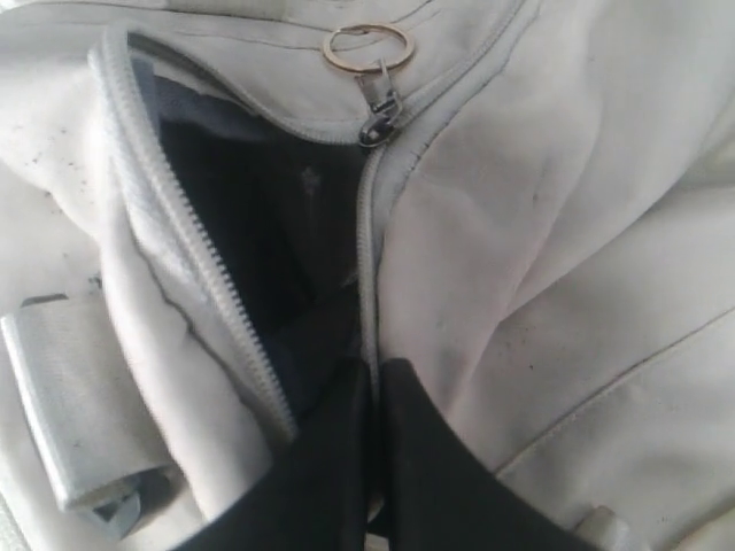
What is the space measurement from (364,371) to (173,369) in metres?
0.04

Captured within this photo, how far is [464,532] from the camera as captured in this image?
0.202 feet

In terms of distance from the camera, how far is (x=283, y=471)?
77 mm

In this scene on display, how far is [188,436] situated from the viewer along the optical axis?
9.4cm

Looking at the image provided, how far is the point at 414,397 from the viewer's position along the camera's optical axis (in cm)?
9.7

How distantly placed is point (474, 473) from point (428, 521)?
0.044 feet

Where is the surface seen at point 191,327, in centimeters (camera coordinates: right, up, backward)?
(-3.0, -1.3, -9.8)

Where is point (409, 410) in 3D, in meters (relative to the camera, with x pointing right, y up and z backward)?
(0.007, -0.026, -0.093)

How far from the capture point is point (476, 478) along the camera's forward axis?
0.244 ft

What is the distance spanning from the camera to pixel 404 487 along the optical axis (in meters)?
0.07

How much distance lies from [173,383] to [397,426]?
38 millimetres

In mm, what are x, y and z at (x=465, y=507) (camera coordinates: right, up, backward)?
(12, -30, -67)

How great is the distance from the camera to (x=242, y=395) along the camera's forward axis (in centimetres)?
9.9

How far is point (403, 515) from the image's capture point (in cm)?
6.6

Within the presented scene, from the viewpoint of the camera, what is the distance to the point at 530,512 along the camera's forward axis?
6.6 cm

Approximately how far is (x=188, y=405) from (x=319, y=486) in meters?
0.03

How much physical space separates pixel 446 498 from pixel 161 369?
0.170ft
